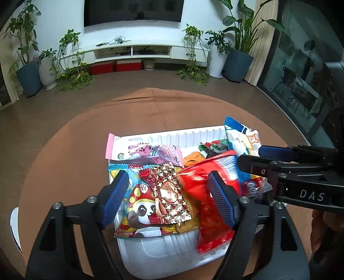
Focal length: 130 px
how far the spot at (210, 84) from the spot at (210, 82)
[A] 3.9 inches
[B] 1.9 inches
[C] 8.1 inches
[A] 3.9 inches
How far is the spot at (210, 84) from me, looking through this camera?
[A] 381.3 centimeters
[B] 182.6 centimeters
[B] 182.6 centimeters
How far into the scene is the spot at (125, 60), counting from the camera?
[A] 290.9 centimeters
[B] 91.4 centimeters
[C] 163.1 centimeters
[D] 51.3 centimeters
[C] 163.1 centimeters
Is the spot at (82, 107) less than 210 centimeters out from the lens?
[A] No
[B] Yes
[B] Yes
